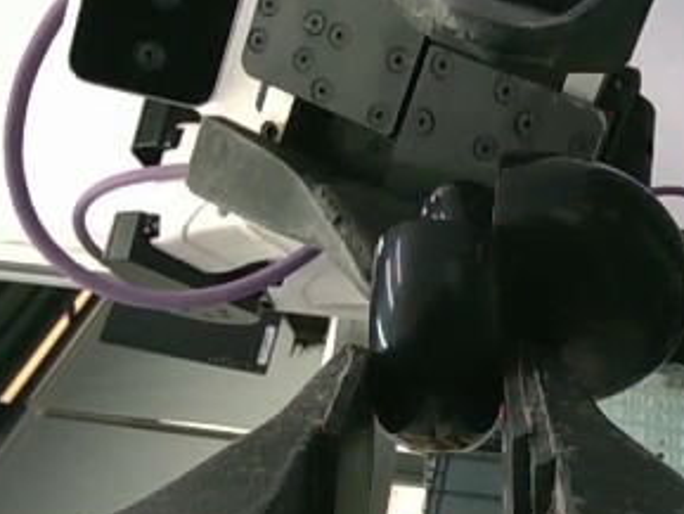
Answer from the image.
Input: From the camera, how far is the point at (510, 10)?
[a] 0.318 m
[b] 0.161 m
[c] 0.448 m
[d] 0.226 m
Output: b
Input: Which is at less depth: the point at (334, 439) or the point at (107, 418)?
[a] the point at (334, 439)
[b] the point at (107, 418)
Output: a
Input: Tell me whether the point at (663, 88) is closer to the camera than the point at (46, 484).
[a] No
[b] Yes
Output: b
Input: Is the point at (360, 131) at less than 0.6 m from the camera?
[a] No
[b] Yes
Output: b
